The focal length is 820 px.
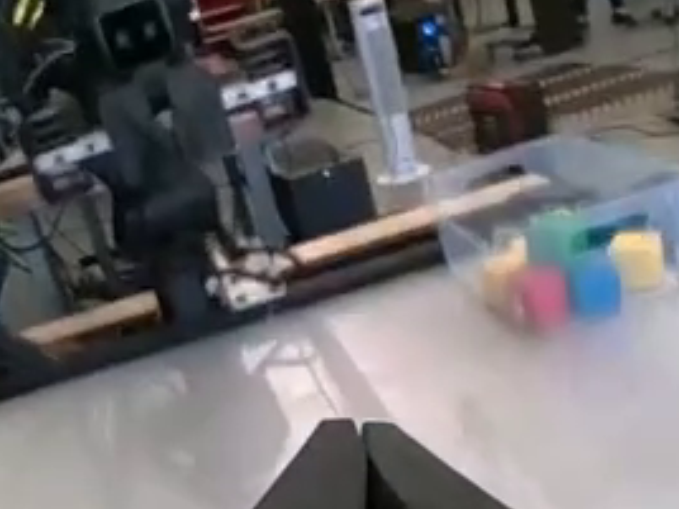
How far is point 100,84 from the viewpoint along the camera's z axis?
510 mm

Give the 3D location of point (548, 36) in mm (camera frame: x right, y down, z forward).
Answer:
(1235, -1292, 5134)

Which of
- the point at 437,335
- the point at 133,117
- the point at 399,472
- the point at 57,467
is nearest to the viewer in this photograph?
the point at 399,472

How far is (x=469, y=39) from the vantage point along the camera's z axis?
5.282 metres

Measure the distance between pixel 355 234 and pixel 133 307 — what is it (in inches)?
9.76

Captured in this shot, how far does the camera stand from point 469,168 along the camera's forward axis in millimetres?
727

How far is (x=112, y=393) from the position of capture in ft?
2.159

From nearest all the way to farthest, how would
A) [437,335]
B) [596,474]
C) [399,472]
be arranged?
[399,472]
[596,474]
[437,335]

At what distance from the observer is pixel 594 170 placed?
0.698 m

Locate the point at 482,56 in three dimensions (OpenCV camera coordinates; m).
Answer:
(0.877, -1.221, 5.315)

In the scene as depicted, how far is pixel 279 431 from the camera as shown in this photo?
1.754 ft

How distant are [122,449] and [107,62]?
263 mm

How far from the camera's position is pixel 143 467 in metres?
0.532

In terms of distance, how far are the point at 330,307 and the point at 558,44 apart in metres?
4.789

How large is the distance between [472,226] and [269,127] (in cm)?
25.4

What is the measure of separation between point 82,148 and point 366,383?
0.807 feet

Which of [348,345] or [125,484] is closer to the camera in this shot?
[125,484]

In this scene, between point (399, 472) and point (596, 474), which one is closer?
point (399, 472)

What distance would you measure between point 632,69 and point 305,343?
4.619 meters

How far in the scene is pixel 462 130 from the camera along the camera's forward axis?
4424 millimetres

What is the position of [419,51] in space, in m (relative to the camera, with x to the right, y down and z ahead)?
(0.469, -1.218, 5.140)

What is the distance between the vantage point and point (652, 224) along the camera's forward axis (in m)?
0.571

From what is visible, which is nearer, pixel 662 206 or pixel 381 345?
pixel 662 206
